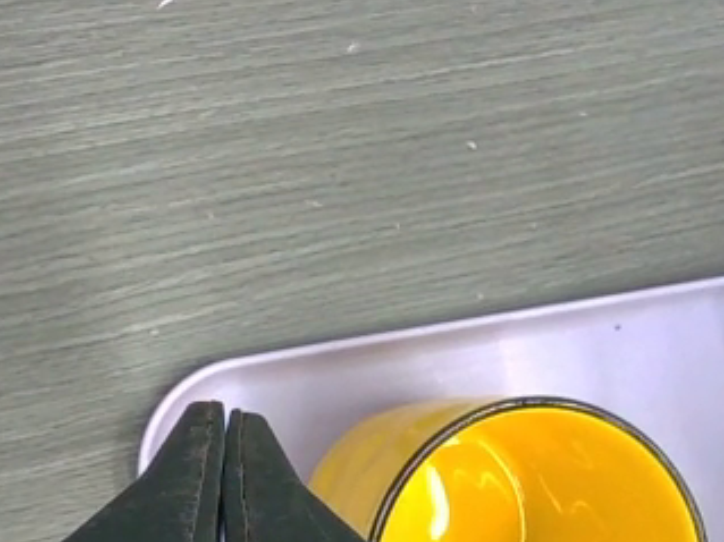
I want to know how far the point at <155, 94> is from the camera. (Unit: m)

Around 0.290 m.

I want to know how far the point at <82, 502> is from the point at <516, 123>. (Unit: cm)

roughly 19.7 cm

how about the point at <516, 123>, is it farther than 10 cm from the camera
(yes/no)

yes

